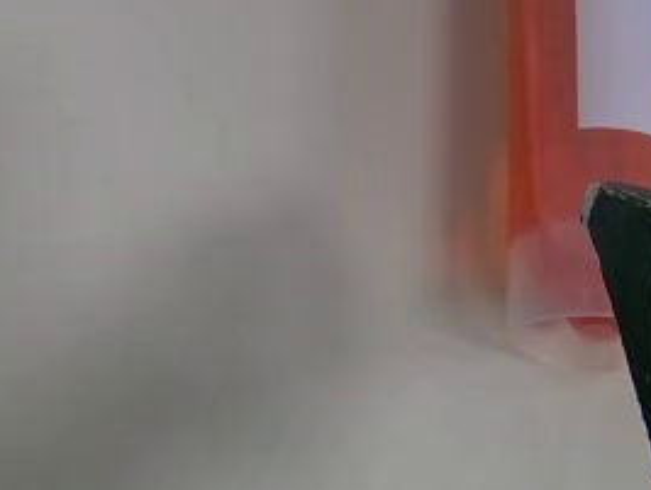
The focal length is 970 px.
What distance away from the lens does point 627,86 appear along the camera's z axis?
17.2 centimetres

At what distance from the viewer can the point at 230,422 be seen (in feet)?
0.523

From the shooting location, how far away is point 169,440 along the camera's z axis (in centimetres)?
15.6

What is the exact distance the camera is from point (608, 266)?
4.11 inches

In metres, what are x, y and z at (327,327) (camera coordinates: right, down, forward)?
(0.000, 0.014, 0.169)

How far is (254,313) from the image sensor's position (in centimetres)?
16.8

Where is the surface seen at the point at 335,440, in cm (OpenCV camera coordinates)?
(0.1, 3.1, 16.0)

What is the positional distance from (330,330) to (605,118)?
0.059 meters

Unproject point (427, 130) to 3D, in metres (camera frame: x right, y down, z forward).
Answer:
(0.019, -0.022, 0.187)

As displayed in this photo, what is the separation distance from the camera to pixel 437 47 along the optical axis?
195 mm

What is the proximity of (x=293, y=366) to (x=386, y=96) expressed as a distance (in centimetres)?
5.8

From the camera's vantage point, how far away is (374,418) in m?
0.163

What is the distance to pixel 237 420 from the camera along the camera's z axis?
15.9 centimetres

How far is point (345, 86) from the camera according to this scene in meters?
0.190

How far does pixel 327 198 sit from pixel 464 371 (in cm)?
3.9
